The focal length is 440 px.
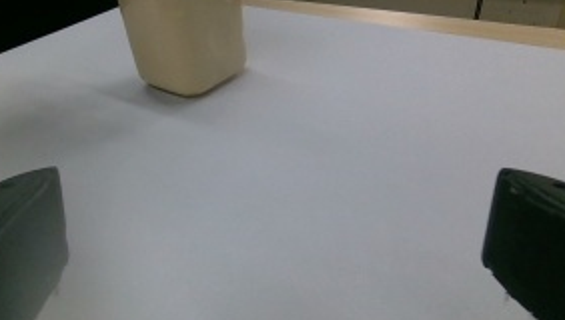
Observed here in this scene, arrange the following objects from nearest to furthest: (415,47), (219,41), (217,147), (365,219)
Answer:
(365,219) → (217,147) → (219,41) → (415,47)

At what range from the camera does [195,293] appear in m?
0.209

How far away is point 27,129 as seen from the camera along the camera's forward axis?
35.3 centimetres

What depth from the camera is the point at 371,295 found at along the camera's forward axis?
0.203 m

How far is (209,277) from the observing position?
0.711ft

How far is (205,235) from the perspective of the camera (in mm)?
240

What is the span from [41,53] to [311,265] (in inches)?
18.23

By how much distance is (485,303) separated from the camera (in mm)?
198

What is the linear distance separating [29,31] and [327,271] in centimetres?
82.5

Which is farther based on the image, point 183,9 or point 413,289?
point 183,9

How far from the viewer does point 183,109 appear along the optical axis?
0.358 metres

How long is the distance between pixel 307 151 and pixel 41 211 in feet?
0.759

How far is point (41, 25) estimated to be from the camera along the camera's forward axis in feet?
2.620

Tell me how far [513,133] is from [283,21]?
0.292 metres

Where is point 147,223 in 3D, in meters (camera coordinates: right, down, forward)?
(-0.080, 0.037, 0.250)

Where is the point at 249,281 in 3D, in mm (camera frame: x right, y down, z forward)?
(-17, 59, 213)

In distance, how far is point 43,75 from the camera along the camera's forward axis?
445mm

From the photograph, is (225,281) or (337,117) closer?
(225,281)

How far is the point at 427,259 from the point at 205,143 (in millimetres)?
168

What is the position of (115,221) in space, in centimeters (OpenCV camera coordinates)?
(-10.1, 3.7, 25.3)

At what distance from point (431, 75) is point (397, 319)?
0.766ft

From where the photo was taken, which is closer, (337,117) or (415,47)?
(337,117)

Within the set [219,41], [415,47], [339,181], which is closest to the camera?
[339,181]
